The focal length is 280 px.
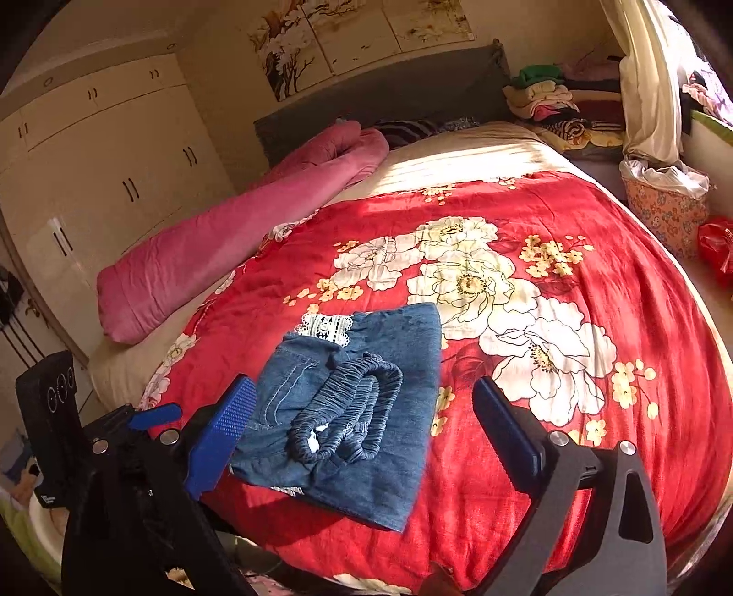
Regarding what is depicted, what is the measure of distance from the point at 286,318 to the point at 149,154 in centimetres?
266.4

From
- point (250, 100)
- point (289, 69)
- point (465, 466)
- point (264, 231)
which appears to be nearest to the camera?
point (465, 466)

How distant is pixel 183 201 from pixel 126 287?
2.132 m

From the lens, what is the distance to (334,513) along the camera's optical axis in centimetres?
19.5

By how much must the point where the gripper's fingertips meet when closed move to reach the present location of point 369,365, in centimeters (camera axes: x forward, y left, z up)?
(11.2, -0.4, -2.0)

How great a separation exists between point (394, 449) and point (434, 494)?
0.175ft

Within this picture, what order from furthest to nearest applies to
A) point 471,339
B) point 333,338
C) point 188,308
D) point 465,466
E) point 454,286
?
point 188,308, point 454,286, point 333,338, point 471,339, point 465,466

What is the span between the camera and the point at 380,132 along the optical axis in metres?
1.486

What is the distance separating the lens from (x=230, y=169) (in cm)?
258.3

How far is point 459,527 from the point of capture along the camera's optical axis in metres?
0.153

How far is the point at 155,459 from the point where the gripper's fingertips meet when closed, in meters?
0.097

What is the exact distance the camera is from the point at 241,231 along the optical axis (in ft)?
2.501

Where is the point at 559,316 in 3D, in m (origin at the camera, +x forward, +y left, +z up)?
(0.252, -0.212, -0.016)

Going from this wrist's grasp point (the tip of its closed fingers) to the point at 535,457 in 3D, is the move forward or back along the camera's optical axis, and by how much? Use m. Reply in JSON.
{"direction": "back", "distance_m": 0.069}

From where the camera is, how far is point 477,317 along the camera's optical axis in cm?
29.6

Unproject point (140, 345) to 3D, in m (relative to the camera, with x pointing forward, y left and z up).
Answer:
(0.611, 0.644, -0.128)

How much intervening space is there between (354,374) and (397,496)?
0.108 meters

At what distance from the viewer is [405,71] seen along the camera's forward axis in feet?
5.067

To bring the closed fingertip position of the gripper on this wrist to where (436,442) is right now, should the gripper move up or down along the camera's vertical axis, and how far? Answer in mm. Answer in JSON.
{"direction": "down", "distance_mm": 83}

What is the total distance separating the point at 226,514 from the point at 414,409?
0.816ft

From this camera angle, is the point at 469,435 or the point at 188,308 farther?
the point at 188,308

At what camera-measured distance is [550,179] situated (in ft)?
1.642

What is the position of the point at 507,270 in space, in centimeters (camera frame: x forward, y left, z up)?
(34.4, -19.3, 4.2)

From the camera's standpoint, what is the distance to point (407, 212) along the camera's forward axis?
2.000 ft

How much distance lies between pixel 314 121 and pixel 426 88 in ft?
3.070

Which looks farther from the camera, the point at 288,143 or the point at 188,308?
the point at 288,143
